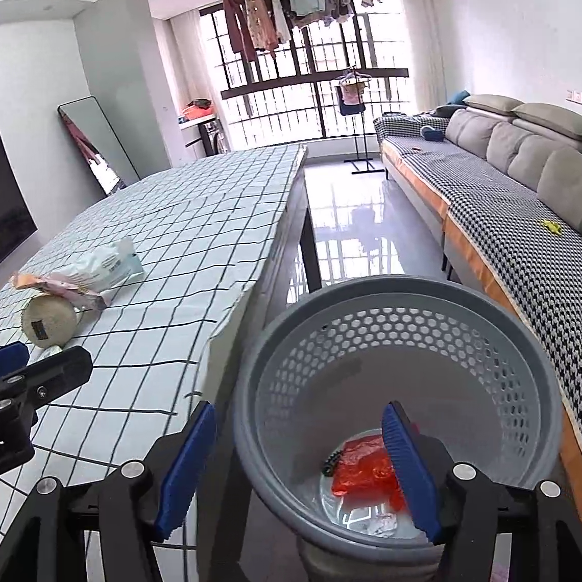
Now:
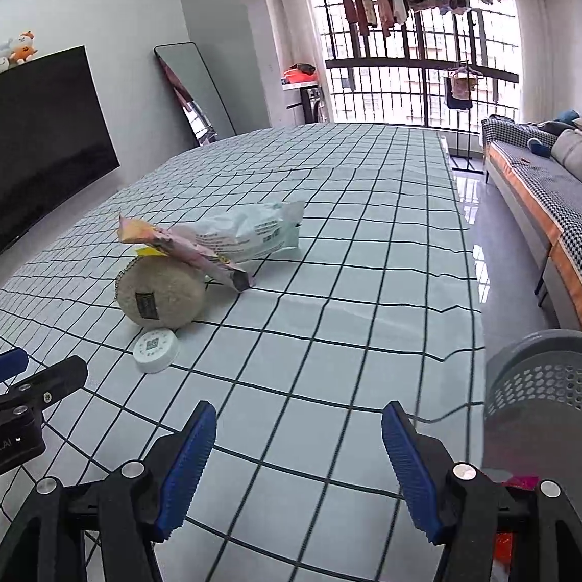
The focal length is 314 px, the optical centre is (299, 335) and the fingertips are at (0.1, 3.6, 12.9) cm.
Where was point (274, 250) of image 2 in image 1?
[124, 277]
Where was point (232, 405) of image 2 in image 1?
[87, 381]
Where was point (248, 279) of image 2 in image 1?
[105, 301]
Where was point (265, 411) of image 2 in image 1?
[104, 379]
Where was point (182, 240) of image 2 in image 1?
[53, 281]
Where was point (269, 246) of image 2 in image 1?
[116, 275]
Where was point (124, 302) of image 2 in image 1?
[27, 331]
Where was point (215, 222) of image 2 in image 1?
[76, 265]
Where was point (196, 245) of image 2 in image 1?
[63, 283]
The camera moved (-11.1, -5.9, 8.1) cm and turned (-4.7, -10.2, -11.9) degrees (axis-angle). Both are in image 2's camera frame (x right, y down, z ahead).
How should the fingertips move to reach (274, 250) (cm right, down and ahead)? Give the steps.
In image 1: (124, 277)
Lens distortion: too large to triangulate
Estimated depth ≈ 27.9 cm
Right of the camera ≈ -2.3 cm
Down from the camera ≈ -7.7 cm
Offset = (right, down, depth) − fingertips = (-2.3, -7.7, 27.9) − (0.1, 3.6, 12.9) = (-2.4, -11.3, 15.0) cm
Would the fingertips close on that exact spot? no
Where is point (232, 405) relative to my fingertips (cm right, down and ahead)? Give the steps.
In image 1: (87, 381)
Lens distortion: noticeable, but triangulation still works here
With the camera's turn undone = (87, 381) rotated by (4.7, 10.2, 11.9) degrees = (159, 317)
Disparity in y = 317 − 405 = -88 px
Pixels from centre = 317 − 335 = -18 px
Depth = (focal length × move down − pixels from centre × move ahead) / disparity = (314 × (-5.9) − (-18) × 8.1) / (-88) = (-1852.6 − (-145.8)) / (-88) = -1706.8 / (-88) = 19.4 cm
Right of the camera ≈ -4.3 cm
Down from the camera ≈ 4.5 cm
Offset = (right, down, depth) − fingertips = (-4.3, 4.5, 19.4) − (0.1, 3.6, 12.9) = (-4.4, 0.9, 6.5) cm
Would the fingertips close on that exact spot? no
